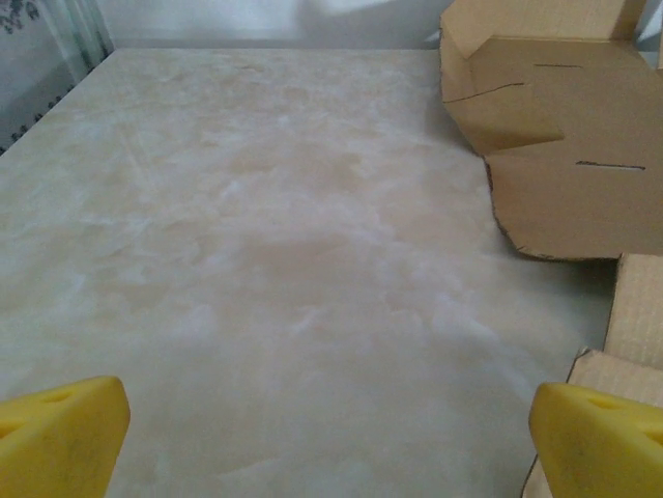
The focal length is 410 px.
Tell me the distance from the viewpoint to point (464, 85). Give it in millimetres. 316 millimetres.
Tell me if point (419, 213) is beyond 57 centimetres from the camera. no
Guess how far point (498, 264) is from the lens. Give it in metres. I'd estimate 0.202 metres.
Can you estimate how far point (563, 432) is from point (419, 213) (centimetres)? 15.8 centimetres
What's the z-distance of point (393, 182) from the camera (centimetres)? That's 24.9 centimetres.
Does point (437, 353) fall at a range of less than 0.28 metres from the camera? yes
